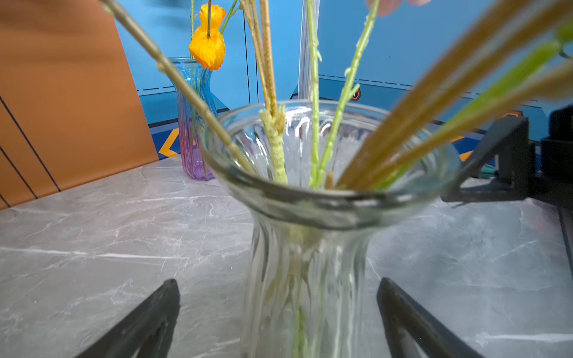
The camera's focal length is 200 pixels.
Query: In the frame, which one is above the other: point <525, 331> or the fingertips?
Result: the fingertips
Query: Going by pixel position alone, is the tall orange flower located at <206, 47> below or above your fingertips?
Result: above
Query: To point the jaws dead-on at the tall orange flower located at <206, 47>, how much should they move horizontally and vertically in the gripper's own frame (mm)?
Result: left: 88mm, up: 109mm
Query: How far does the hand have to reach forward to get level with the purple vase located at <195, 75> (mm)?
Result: ~330mm
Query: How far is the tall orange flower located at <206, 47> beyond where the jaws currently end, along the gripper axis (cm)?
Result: ~23.3cm
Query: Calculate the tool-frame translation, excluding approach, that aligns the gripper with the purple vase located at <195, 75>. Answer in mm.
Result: left: 142mm, up: 77mm
